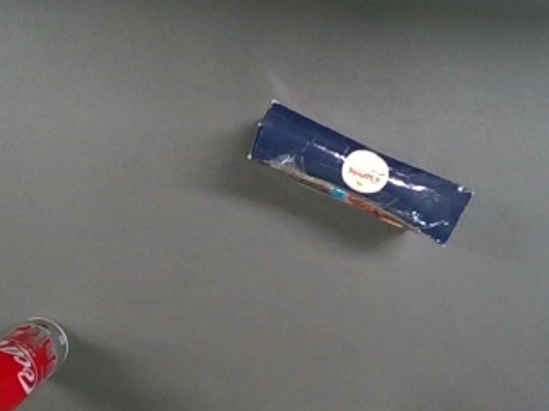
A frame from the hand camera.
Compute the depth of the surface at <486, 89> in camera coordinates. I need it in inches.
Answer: From the viewpoint of this photo, the surface at <486, 89> is 23.1 in away.
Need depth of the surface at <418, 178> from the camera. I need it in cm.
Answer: The surface at <418, 178> appears at a camera distance of 46.9 cm.
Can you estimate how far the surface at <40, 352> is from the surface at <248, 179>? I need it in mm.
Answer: Between the surface at <248, 179> and the surface at <40, 352>, the distance is 228 mm.
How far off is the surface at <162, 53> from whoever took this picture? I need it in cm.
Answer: The estimated depth of the surface at <162, 53> from the camera is 57.4 cm.
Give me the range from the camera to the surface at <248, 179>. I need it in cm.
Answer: The surface at <248, 179> lies at roughly 58.2 cm from the camera.
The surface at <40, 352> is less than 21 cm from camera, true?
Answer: Nope.
